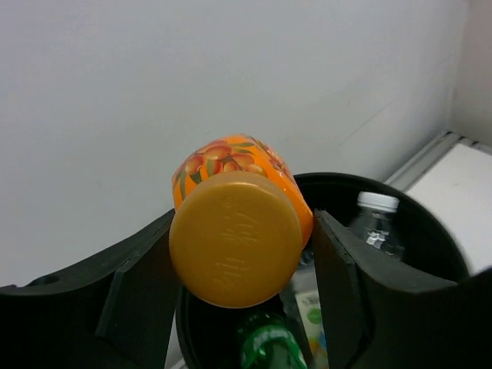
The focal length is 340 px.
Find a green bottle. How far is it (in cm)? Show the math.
Position in the image: (272, 359)
Opposite edges: (241, 352), (297, 345)
Apparent size = sqrt((297 - 241)^2 + (352 - 345)^2) = 56 px
Real size ≈ 5.1 cm
Depth = focal length * real size / apparent size = 340 * 5.1 / 56 = 31.0 cm
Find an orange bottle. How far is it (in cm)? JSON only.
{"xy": [242, 224], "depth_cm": 10.6}
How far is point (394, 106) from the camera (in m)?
0.634
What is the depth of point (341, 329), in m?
0.086
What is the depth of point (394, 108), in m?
0.636
